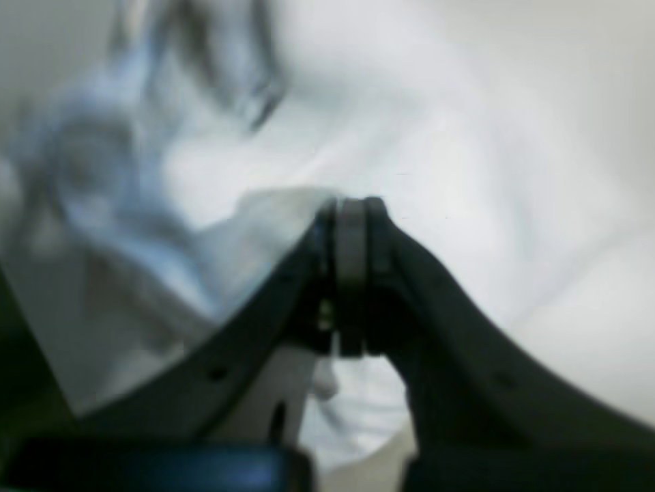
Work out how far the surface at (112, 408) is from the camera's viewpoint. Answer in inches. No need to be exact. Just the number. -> 2
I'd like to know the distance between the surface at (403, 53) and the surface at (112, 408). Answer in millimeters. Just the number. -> 205
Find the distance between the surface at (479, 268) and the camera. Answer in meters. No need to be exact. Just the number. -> 0.20
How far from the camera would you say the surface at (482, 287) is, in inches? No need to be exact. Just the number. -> 8
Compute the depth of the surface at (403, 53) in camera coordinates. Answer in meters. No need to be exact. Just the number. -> 0.20
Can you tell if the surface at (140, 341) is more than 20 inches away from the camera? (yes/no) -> No.
